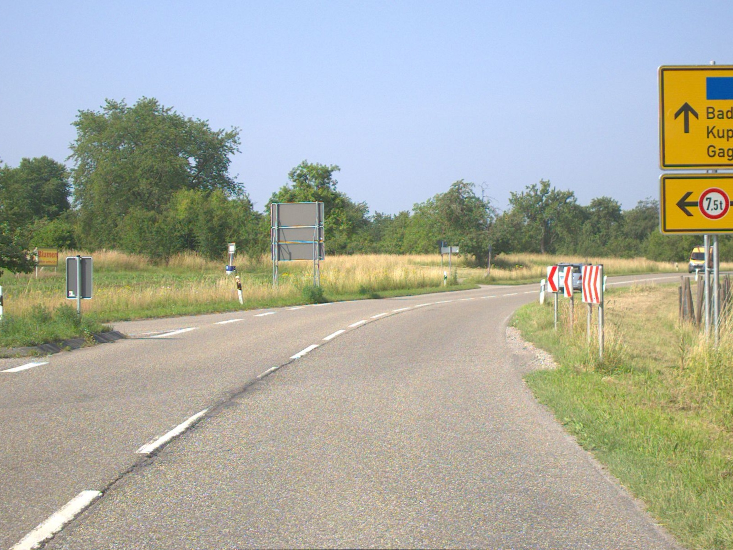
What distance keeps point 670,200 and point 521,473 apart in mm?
7269

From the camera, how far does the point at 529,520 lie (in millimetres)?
9486

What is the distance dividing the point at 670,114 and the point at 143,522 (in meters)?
10.7

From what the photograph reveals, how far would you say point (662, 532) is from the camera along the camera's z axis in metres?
9.02

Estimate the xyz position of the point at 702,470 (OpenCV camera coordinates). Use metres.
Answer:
(2.31, 1.33, 10.80)

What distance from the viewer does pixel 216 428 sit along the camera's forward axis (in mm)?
14622

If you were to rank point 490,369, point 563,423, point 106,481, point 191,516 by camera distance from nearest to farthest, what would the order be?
point 191,516, point 106,481, point 563,423, point 490,369

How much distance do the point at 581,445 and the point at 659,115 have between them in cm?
601

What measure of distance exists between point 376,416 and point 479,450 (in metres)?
2.93

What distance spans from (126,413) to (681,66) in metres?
7.69

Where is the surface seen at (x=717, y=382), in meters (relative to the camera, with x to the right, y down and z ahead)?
(3.83, 1.17, 17.20)

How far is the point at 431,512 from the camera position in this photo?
9657mm

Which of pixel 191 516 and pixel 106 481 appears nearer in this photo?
pixel 191 516

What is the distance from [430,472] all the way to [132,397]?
6.98 meters

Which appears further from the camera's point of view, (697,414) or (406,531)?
(697,414)

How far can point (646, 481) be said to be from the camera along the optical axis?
34.9ft

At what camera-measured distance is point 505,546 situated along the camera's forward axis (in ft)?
28.2

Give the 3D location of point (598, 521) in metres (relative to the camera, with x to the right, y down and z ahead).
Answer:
(1.40, 1.47, 9.46)

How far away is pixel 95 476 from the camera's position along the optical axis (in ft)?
36.7

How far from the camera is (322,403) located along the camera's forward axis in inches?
684

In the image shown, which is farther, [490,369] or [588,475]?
[490,369]

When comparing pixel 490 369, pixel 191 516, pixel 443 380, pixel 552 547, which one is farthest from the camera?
pixel 490 369

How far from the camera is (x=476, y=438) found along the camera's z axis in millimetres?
13964
